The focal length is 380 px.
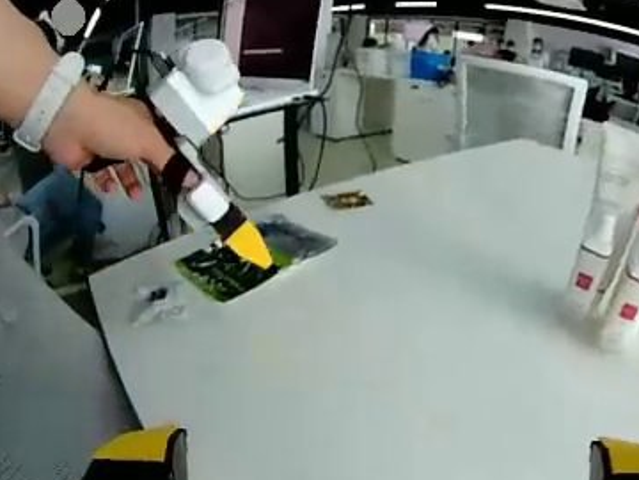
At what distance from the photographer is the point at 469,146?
1.257 metres

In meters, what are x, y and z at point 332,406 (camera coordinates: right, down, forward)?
(0.006, 0.111, 0.236)

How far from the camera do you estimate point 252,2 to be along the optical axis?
0.707 m

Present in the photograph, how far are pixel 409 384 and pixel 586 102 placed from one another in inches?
95.43

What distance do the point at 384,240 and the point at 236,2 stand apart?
2.288ft

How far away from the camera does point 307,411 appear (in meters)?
0.233

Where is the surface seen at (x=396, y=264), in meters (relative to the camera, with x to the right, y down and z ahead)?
(0.082, 0.025, 0.391)

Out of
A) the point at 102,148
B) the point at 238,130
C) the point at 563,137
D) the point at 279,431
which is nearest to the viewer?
the point at 279,431

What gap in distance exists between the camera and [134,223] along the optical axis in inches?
63.34

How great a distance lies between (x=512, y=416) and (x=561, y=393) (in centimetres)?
5.1

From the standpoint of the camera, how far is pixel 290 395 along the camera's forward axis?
246mm

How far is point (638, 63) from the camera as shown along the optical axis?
117.69 inches

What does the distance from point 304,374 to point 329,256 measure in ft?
0.543

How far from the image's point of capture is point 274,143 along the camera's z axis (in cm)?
199.0

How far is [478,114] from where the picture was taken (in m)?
1.164

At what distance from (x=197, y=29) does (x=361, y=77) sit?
9.279 ft

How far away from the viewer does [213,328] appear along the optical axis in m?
0.312

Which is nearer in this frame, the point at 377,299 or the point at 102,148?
the point at 102,148

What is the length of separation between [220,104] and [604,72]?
5.473 metres

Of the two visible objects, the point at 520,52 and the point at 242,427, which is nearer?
the point at 242,427

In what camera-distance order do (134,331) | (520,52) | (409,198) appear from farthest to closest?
(520,52), (409,198), (134,331)

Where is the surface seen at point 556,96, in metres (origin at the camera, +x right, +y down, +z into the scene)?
(0.713, -0.470, 0.942)

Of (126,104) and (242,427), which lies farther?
(126,104)
